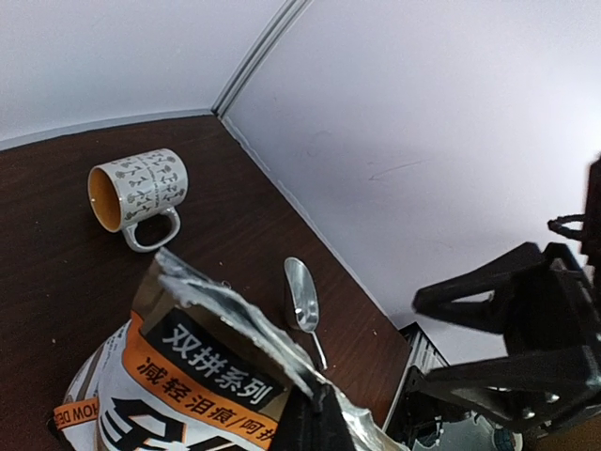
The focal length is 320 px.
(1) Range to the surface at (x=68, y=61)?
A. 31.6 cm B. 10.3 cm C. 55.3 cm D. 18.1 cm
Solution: A. 31.6 cm
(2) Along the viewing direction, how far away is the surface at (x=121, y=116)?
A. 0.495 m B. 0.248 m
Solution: A. 0.495 m
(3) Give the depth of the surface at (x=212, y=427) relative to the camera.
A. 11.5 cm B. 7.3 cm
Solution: A. 11.5 cm
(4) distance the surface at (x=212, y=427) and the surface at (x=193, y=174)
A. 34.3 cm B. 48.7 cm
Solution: B. 48.7 cm
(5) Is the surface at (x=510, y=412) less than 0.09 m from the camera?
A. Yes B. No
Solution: B. No
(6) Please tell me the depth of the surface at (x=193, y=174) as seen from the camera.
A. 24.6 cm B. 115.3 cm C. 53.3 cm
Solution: C. 53.3 cm
